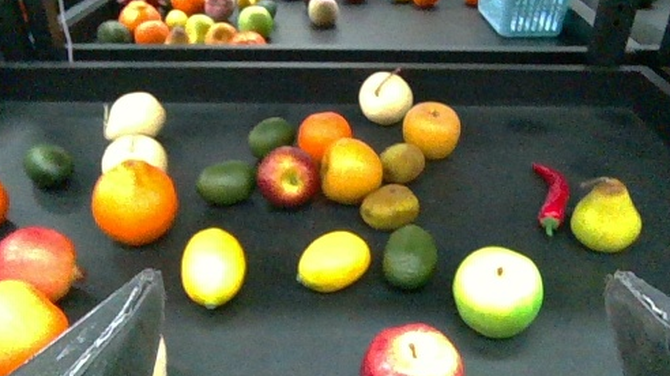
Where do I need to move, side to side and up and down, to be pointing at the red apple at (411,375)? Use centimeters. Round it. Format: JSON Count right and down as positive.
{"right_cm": 5, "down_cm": 30}
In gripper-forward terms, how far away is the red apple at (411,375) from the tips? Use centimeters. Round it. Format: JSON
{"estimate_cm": 23}
